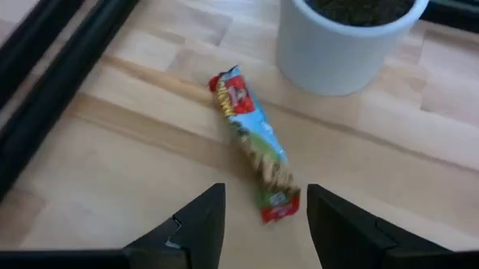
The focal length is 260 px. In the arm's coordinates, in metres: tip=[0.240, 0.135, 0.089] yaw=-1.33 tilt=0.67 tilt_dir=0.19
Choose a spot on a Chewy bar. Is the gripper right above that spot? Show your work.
Chewy bar: pixel (278, 198)
Spot straight below the gripper: (252, 213)
Gap right in the image ≈ 0.017 m
Gap up in the image ≈ 0.008 m
Image right, in the arm's axes = (cos(yaw), sin(yaw)) = (cos(-1.33), sin(-1.33)) = (0.238, -0.971)
Image up, in the arm's axes = (-sin(yaw), cos(yaw)) = (0.971, 0.238)
Move = gap right × image right + gap up × image up = 0.017 × (0.238, -0.971) + 0.008 × (0.971, 0.238) = (0.012, -0.015) m
Goal = tip + move = (0.240, 0.135) + (0.012, -0.015) = (0.252, 0.120) m
Length of the move = √(0.012² + (-0.015)²) = 0.019 m
Lined up (within 0.02 m)? 0.019 < 0.02, so yes
